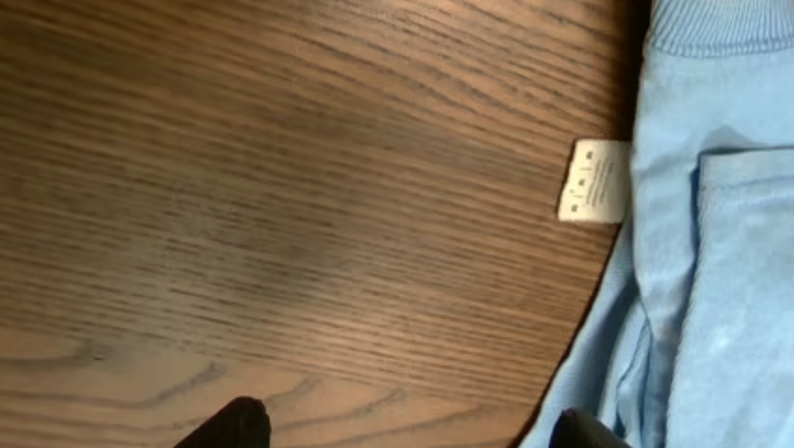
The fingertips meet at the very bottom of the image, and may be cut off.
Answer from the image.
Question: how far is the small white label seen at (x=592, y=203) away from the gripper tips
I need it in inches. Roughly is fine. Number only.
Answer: 5

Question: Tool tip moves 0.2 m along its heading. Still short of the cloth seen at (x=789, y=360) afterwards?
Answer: nope

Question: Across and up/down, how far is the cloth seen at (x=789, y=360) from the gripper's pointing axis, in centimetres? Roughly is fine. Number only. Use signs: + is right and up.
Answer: [+13, -6]

